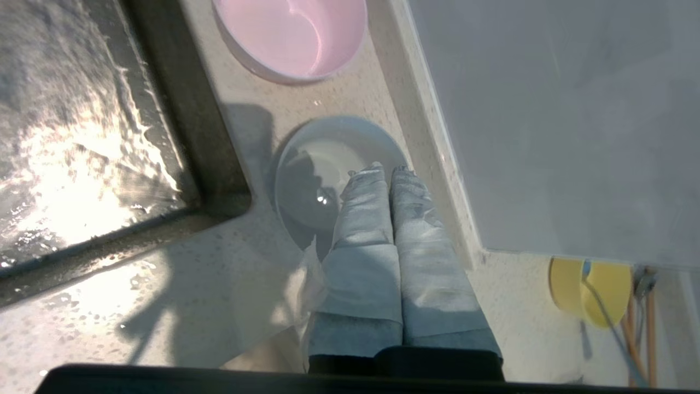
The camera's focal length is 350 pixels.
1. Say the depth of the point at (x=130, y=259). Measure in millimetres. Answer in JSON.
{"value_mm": 256}
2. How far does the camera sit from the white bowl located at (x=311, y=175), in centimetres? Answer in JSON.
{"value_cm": 32.6}
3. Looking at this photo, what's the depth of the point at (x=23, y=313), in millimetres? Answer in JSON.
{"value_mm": 220}
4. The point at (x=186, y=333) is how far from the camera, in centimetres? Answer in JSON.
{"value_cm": 26.0}
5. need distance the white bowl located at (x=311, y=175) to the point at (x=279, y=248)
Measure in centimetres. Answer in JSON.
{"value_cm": 7.2}
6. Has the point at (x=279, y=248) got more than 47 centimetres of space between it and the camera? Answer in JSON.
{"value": false}
